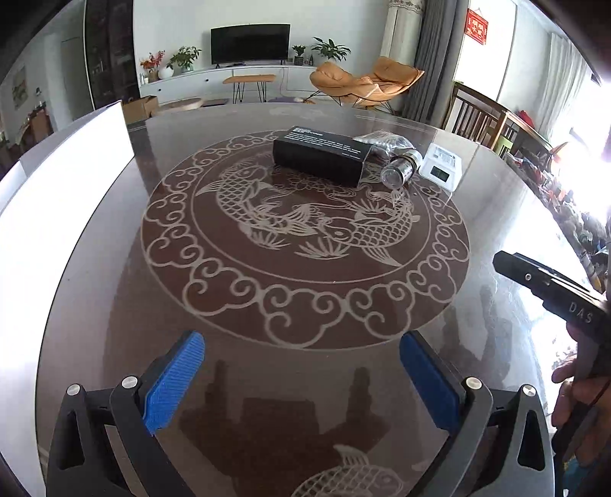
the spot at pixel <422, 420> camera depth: 11 cm.
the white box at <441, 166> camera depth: 25 cm.
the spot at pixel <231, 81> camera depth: 163 cm.
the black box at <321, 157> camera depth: 23 cm.
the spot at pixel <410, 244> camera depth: 20 cm.
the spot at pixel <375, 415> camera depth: 11 cm.
